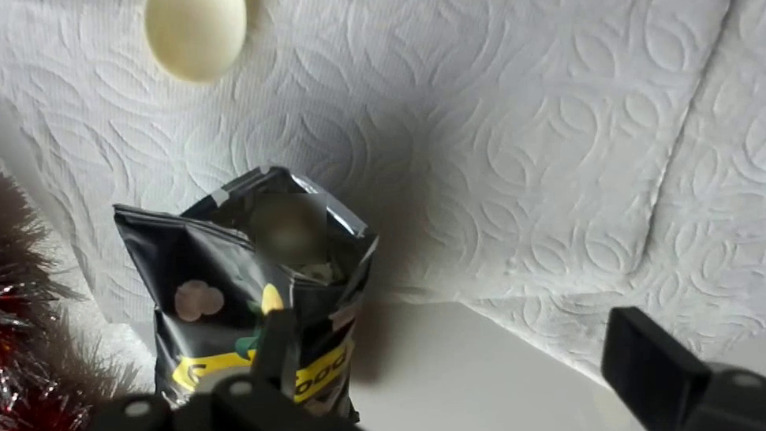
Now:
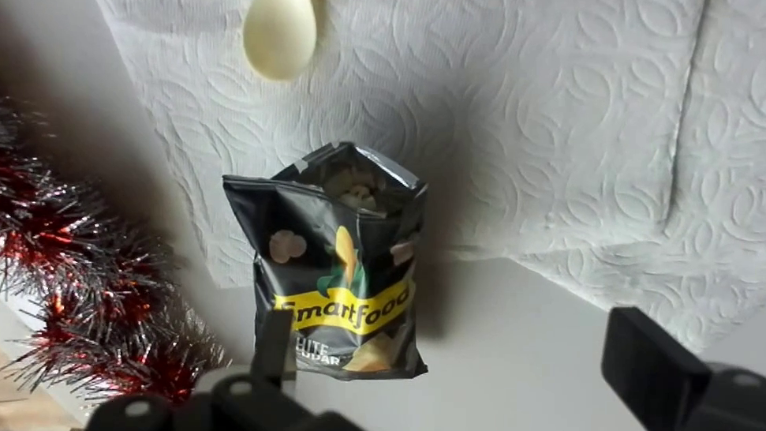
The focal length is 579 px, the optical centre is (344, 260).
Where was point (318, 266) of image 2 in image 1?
[238, 326]
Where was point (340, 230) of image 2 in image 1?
[268, 287]
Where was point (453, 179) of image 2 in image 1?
[405, 214]
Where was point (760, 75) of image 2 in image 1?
[758, 123]
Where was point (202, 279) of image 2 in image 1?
[88, 311]
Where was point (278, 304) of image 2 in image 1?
[185, 365]
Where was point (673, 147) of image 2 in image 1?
[654, 194]
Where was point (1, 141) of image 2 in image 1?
out of view
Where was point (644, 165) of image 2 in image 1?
[622, 212]
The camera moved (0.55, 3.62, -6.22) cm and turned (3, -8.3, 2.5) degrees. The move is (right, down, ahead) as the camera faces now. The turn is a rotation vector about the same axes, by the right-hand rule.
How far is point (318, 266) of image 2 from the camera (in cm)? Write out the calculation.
In image 1: (238, 326)
Lens distortion: small
Corrected for the turn = (238, 326) rotated by (-3, 8.3, -2.5) degrees = (326, 358)
Shift in y = 358 - 266 = 92 px
Pixels from centre = 358 - 260 = 98 px
Depth = (focal length * move down - pixels from centre * move ahead) / shift = (579 * 3.62 - 98 * (-6.22)) / 92 = (2095.98 - (-609.56)) / 92 = 2705.54 / 92 = 29.4 cm
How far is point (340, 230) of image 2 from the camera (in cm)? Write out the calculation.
In image 1: (268, 287)
Lens distortion: small
Corrected for the turn = (268, 287) rotated by (-3, 8.3, -2.5) degrees = (354, 319)
Shift in y = 319 - 230 = 89 px
Pixels from centre = 319 - 260 = 59 px
Depth = (focal length * move down - pixels from centre * move ahead) / shift = (579 * 3.62 - 59 * (-6.22)) / 89 = (2095.98 - (-366.98)) / 89 = 2462.96 / 89 = 27.7 cm
